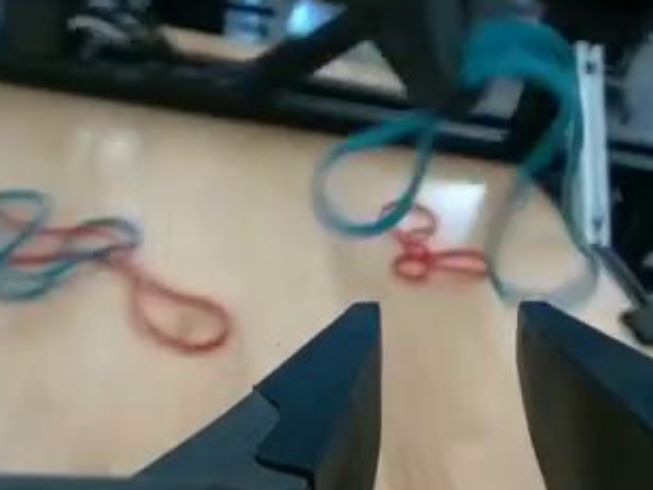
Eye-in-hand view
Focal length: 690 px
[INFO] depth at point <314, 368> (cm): 8.1
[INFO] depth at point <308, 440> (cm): 6.5
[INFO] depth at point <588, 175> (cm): 46.3
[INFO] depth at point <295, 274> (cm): 34.7
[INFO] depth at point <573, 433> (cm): 8.0
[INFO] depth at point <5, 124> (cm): 40.7
